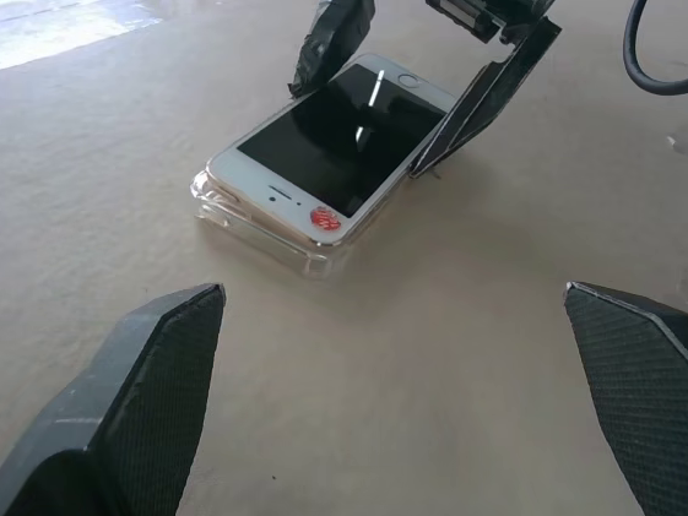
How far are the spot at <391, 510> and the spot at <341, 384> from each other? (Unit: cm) 3.6 centimetres
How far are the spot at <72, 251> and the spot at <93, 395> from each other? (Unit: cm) 10.9 centimetres
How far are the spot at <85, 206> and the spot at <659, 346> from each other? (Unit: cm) 17.1 centimetres
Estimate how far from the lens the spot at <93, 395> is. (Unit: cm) 6.1 centimetres
